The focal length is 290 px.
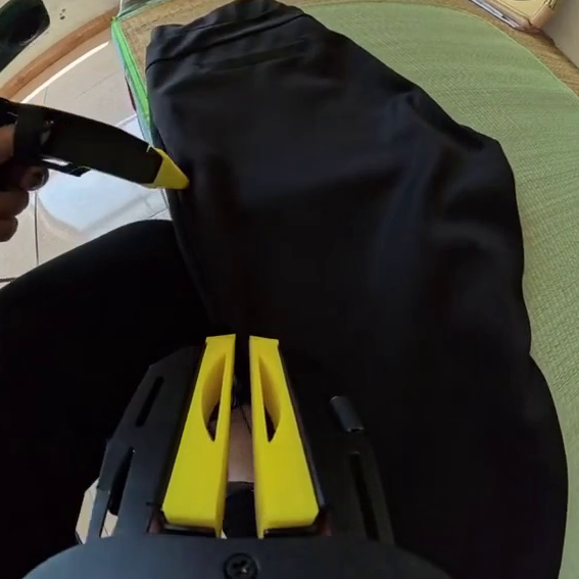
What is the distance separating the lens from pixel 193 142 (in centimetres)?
25.0

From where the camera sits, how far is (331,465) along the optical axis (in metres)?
0.065

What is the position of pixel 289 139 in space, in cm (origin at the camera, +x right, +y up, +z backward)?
(0.4, 13.9, -25.2)

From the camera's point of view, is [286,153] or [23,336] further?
[286,153]

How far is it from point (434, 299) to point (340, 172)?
0.127 meters

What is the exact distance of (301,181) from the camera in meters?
0.236

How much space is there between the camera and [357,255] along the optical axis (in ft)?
0.719

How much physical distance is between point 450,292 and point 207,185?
20.9cm

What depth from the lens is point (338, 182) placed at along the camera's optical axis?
0.236 meters

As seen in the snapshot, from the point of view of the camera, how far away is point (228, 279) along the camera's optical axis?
0.710ft

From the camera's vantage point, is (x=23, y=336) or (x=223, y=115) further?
(x=223, y=115)

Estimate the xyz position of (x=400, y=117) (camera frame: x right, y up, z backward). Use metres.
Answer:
(0.118, 0.179, -0.267)

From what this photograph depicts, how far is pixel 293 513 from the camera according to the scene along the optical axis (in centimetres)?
5.2

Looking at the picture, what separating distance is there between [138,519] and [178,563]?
0.67 inches

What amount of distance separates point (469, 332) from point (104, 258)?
31.0cm

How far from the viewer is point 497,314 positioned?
19.3 centimetres

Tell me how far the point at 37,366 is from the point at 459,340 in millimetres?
332

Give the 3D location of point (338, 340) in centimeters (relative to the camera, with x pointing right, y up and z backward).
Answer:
(3.6, -3.6, -20.4)

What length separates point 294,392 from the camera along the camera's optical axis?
0.290ft

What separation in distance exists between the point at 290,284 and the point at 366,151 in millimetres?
145
